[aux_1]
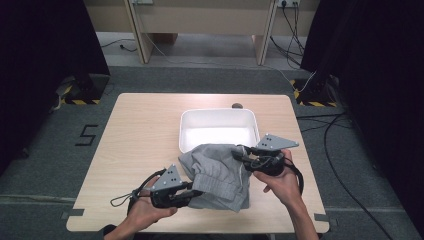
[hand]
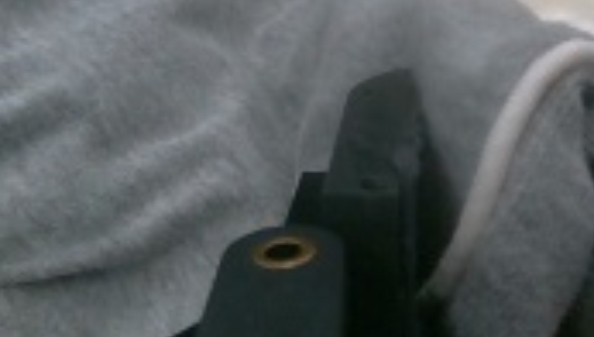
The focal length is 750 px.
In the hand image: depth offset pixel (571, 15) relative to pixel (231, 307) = 12.8 in.
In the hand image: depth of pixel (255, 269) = 2.7 in.
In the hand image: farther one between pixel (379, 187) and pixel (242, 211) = Pixel (242, 211).
